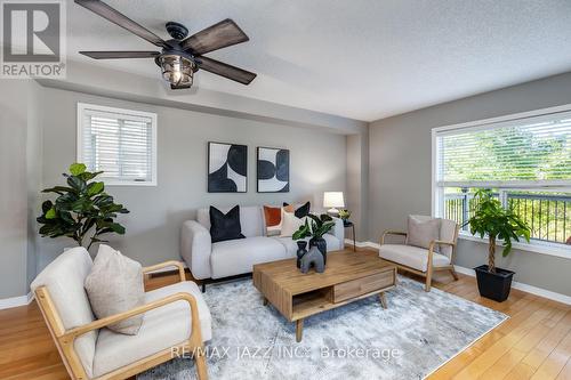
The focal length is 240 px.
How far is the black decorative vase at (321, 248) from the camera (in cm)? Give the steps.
Opposite edges: (309, 239), (326, 260)
True size ~ 27.0 cm
Size in the image = sqrt((326 - 309)**2 + (260 - 239)**2) = 27 px
Distance = focal length * true size / size in the image = 240 * 27.0 / 27 = 240.0 cm
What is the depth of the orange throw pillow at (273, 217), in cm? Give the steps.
Opposite edges: (270, 206), (270, 227)
True size ~ 32.8 cm
Size in the image = 227 - 206 = 21 px
Distance = focal length * true size / size in the image = 240 * 32.8 / 21 = 374.9 cm
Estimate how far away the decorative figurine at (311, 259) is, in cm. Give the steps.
Opposite edges: (316, 246), (316, 272)
True size ~ 24.8 cm
Size in the image = 272 - 246 = 26 px
Distance = focal length * true size / size in the image = 240 * 24.8 / 26 = 228.9 cm
